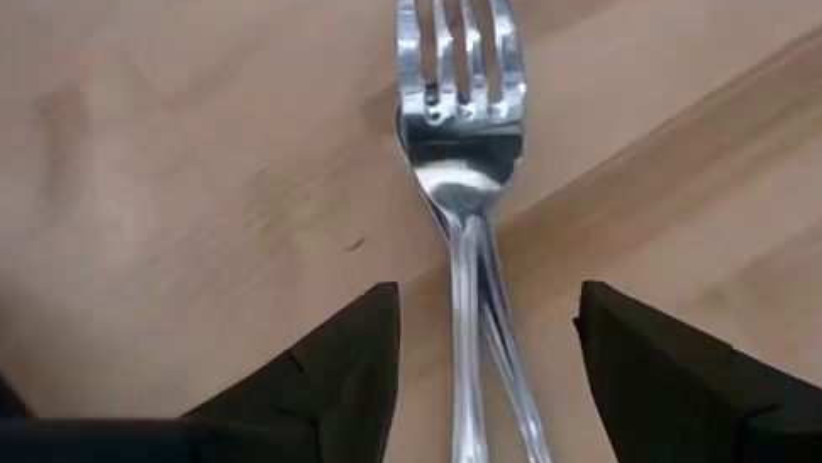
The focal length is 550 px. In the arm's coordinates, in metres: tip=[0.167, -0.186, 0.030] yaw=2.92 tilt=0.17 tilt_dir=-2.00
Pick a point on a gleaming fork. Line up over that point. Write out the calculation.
Gleaming fork: pixel (463, 160)
Going straight down, the gripper lands at: (472, 264)
Gap right in the picture ≈ -0.002 m
Gap up in the picture ≈ 0.027 m
Picture right, in the arm's axes = (cos(yaw), sin(yaw)) = (cos(2.92), sin(2.92)) = (-0.976, 0.220)
Picture up, in the arm's axes = (-sin(yaw), cos(yaw)) = (-0.220, -0.976)
Move = gap right * picture right + gap up * picture up = -0.002 * (-0.976, 0.220) + 0.027 * (-0.220, -0.976) = (-0.004, -0.027) m
Goal = tip + move = (0.167, -0.186) + (-0.004, -0.027) = (0.163, -0.213) m
Length of the move = sqrt((-0.004)^2 + (-0.027)^2) = 0.027 m
Lined up already (within 0.02 m)? 0.027 >= 0.02, so no
